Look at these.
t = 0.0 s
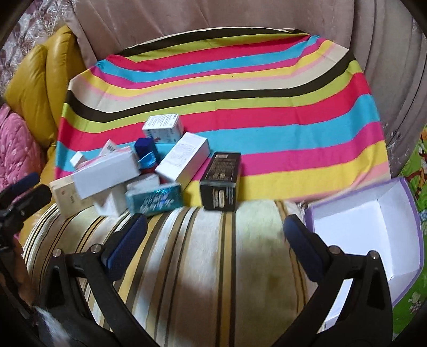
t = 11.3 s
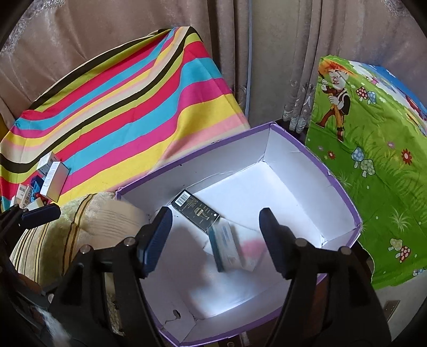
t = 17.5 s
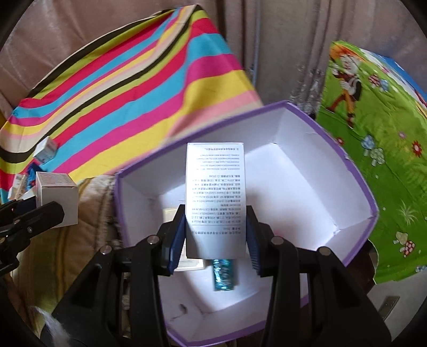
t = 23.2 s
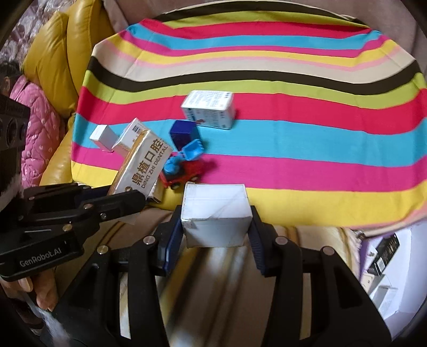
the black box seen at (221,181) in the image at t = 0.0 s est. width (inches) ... 1.4
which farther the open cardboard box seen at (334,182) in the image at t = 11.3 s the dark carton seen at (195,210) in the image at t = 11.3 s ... dark carton
